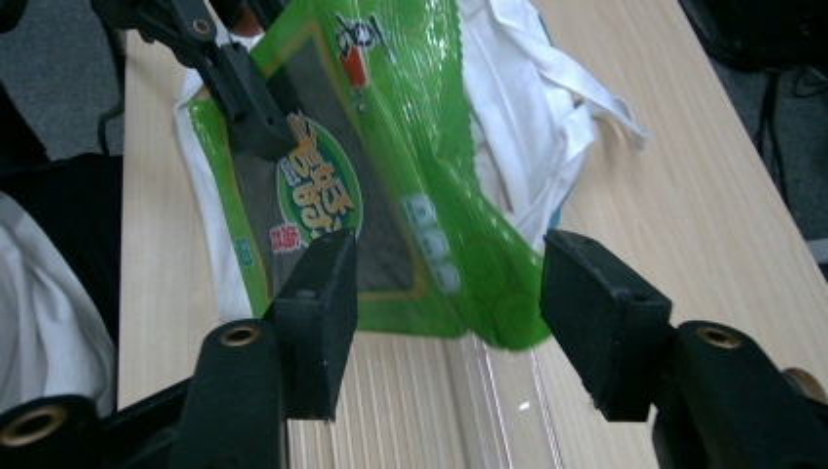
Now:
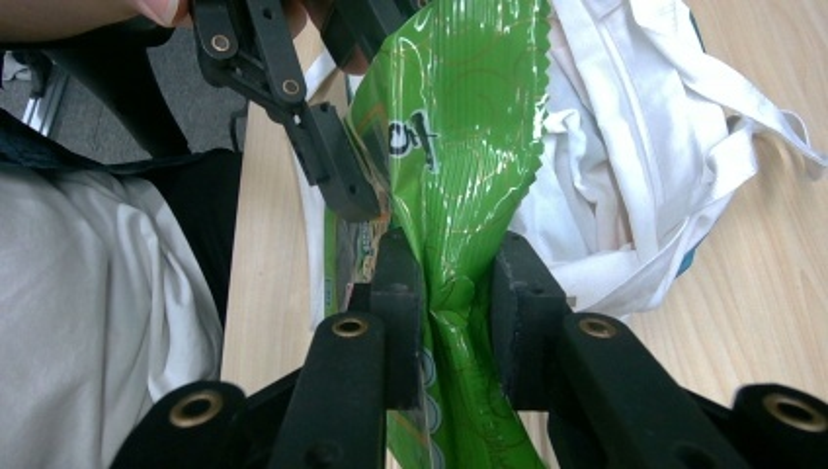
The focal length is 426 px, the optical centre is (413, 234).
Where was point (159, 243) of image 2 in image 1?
[22, 257]
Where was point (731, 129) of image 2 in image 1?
[576, 107]
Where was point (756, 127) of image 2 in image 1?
[596, 110]
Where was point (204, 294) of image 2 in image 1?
[86, 307]
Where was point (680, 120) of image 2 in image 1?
[538, 102]
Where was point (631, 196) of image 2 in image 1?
[507, 168]
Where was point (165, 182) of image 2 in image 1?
[22, 191]
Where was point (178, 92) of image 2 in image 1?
[20, 98]
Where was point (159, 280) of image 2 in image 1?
[26, 298]
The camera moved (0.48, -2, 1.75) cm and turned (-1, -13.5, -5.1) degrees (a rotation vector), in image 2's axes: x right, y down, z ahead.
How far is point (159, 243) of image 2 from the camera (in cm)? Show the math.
Match in image 1: (22, 257)
Lens distortion: small
Corrected for the turn = (22, 257) rotated by (1, 13.5, 5.1) degrees = (176, 221)
Parallax in y = 221 - 243 = -22 px
Pixels from centre = 221 - 234 = -13 px
Depth = (focal length * move down - pixels from centre * move ahead) / parallax = (426 * (-2) - (-13) * 1.75) / (-22) = (-852 - (-22.75)) / (-22) = -829.25 / (-22) = 37.7 cm
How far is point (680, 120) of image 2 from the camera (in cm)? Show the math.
Match in image 1: (538, 102)
Lens distortion: small
Corrected for the turn = (538, 102) rotated by (1, 13.5, 5.1) degrees = (672, 97)
Parallax in y = 97 - 120 = -23 px
Pixels from centre = 97 - 234 = -137 px
Depth = (focal length * move down - pixels from centre * move ahead) / parallax = (426 * (-2) - (-137) * 1.75) / (-23) = (-852 - (-239.75)) / (-23) = -612.25 / (-23) = 26.6 cm
